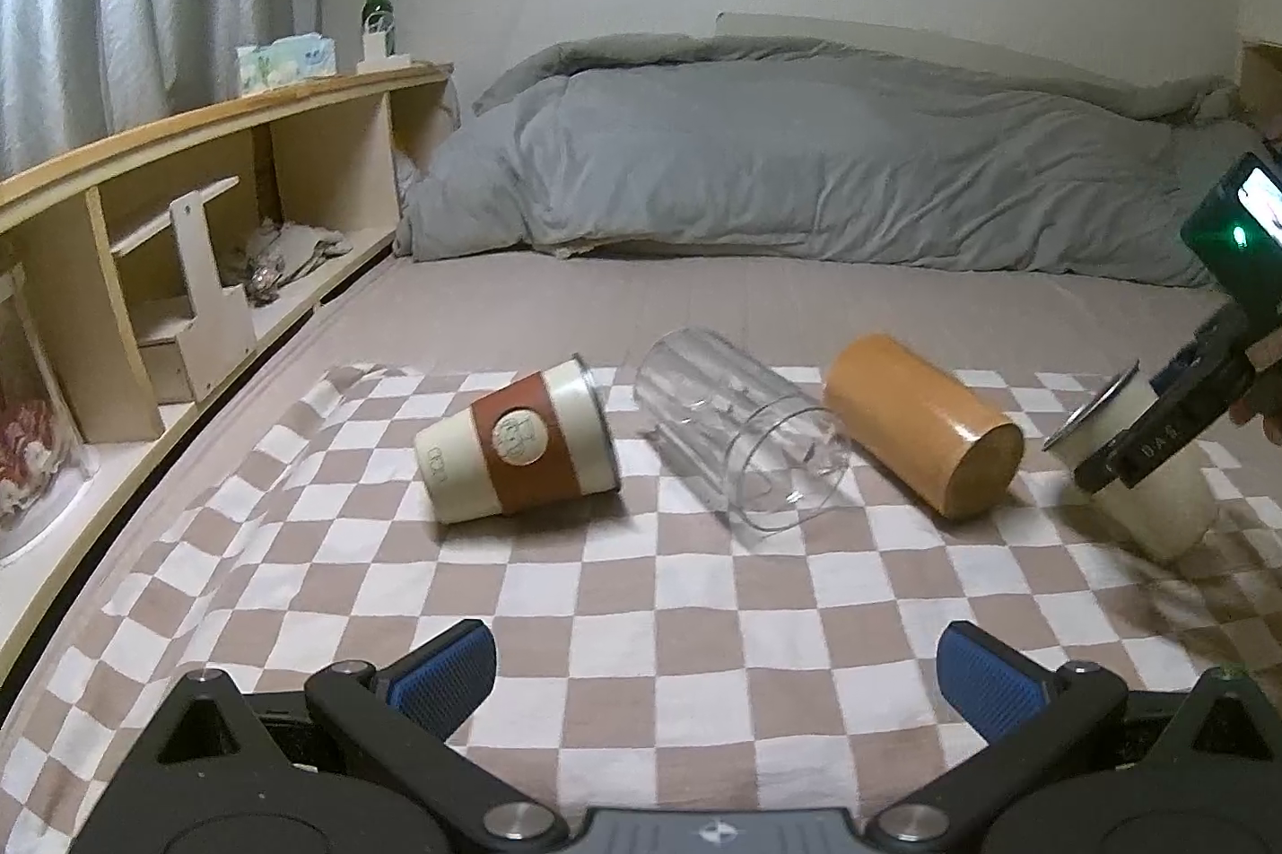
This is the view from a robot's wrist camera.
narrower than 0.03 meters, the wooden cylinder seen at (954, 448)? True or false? False.
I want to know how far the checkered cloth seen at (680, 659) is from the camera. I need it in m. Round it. 0.29
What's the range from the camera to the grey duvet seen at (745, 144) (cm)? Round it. 99
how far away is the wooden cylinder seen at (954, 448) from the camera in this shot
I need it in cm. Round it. 35
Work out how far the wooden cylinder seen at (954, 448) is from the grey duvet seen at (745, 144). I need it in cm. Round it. 82
